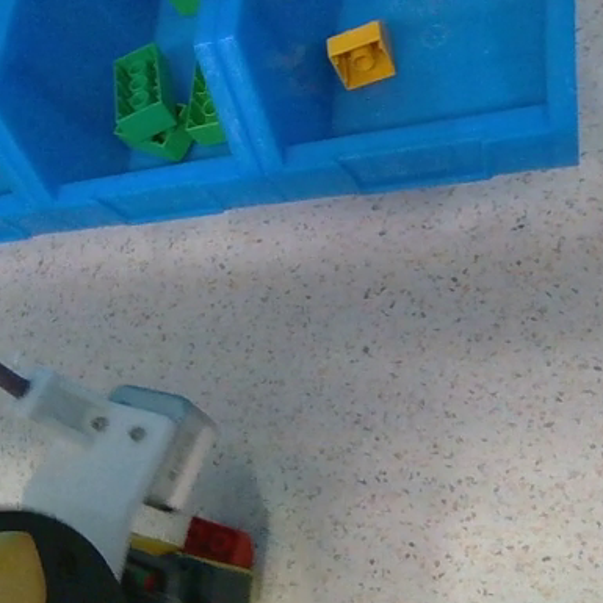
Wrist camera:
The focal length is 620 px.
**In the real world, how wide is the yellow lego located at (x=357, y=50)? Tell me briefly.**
That'd be about 3.2 centimetres.

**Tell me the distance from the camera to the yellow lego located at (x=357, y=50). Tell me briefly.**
35.4 centimetres, roughly.

